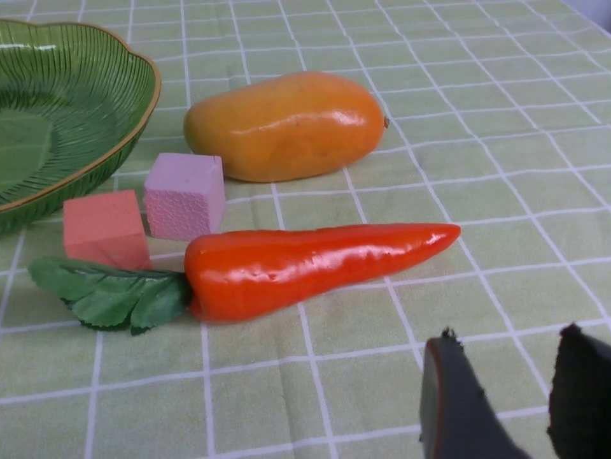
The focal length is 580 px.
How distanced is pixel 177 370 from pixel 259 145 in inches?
5.60

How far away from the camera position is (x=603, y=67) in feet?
1.611

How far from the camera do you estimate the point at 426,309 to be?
29.1cm

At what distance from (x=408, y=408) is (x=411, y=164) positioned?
0.182 meters

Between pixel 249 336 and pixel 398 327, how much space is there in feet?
0.238

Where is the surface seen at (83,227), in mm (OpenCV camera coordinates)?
(-108, -1, 279)

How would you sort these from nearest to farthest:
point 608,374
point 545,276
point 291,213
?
point 608,374 → point 545,276 → point 291,213

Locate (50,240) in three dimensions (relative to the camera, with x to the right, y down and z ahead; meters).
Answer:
(-0.144, 0.006, 0.322)

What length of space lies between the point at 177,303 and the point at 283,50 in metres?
0.317

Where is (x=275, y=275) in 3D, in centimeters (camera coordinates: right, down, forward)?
(-1.4, 2.2, 26.8)

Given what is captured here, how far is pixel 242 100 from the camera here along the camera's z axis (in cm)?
34.8

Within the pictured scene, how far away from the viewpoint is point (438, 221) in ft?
1.124

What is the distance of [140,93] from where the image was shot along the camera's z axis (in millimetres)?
390

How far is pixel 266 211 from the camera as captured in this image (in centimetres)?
34.5

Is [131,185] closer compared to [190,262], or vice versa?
[190,262]

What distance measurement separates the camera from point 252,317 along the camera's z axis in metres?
0.273

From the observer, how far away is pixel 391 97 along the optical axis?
0.452 metres

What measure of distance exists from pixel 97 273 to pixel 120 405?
5.8 cm

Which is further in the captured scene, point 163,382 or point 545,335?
point 545,335

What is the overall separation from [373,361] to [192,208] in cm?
12.3

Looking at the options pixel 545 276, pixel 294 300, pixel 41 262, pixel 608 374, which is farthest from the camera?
pixel 545 276

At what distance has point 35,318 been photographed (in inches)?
11.03

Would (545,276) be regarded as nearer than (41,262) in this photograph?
No
